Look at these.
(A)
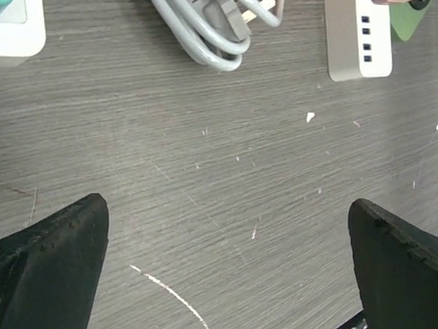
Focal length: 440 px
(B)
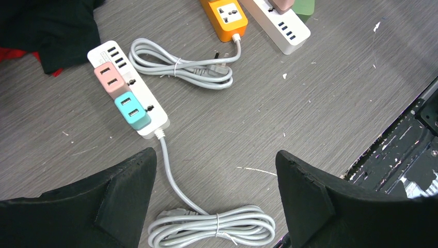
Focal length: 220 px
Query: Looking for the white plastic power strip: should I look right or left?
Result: left
